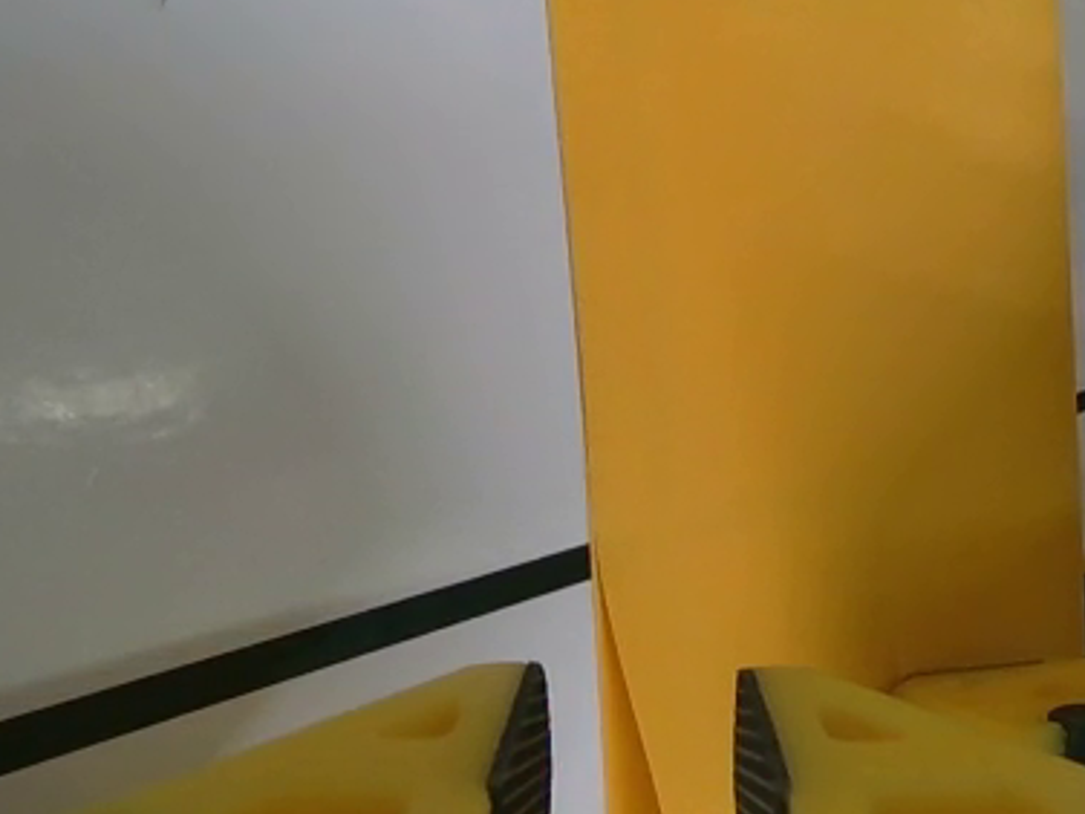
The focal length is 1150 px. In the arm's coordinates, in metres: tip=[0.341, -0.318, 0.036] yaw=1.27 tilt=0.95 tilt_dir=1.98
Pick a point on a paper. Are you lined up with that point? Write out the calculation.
Paper: pixel (806, 324)
Going straight down, the gripper lands at: (443, 667)
Gap right in the picture: about 0.059 m
Gap up in the picture: about 0.037 m
Picture right, in the arm's axes = (cos(yaw), sin(yaw)) = (cos(1.27), sin(1.27)) = (0.296, 0.955)
Picture up, in the arm's axes = (-sin(yaw), cos(yaw)) = (-0.955, 0.296)
Move = gap right * picture right + gap up * picture up = 0.059 * (0.296, 0.955) + 0.037 * (-0.955, 0.296) = (-0.018, 0.067) m
Target = tip + move = (0.341, -0.318) + (-0.018, 0.067) = (0.323, -0.251) m
Distance to move = sqrt((-0.018)^2 + 0.067^2) = 0.069 m
Lined up (within 0.02 m)? 0.069 >= 0.02, so no
